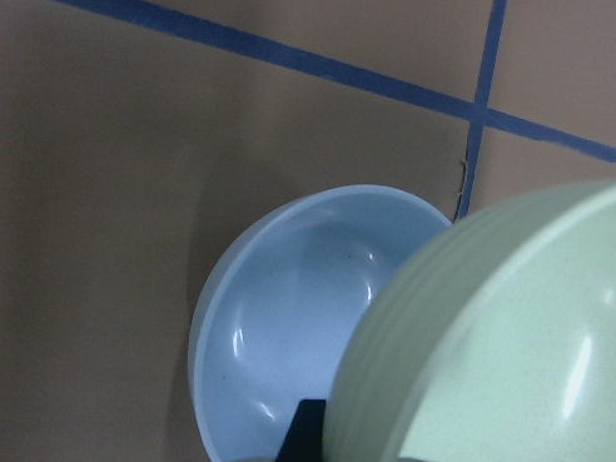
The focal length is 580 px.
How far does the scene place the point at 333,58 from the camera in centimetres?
27.0

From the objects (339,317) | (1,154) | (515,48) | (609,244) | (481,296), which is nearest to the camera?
(481,296)

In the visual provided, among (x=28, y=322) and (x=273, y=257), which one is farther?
(x=273, y=257)

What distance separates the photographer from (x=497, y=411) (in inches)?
6.34

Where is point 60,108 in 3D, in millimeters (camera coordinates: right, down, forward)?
(-94, -47, 216)

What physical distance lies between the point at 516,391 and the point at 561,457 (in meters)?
0.024

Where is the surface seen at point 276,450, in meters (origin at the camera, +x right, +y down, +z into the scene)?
(-0.014, 0.093, 0.248)

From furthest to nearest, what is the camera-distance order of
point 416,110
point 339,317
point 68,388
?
point 416,110 → point 339,317 → point 68,388

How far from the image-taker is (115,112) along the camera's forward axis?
226 mm

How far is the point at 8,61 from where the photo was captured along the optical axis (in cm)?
20.6

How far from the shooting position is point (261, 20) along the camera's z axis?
25.0 centimetres

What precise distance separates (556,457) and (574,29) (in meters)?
0.269

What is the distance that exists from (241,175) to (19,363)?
117mm

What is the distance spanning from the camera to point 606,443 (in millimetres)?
166

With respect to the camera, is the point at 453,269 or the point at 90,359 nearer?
the point at 453,269

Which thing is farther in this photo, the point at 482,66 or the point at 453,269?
the point at 482,66

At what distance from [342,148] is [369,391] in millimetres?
180

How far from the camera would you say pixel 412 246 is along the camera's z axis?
0.260 meters

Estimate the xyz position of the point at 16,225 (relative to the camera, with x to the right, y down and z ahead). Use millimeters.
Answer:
(-110, -2, 214)

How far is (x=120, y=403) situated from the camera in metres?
0.243

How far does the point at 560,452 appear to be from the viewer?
0.542 feet

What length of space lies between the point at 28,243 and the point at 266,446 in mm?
127

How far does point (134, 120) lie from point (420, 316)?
0.161 metres
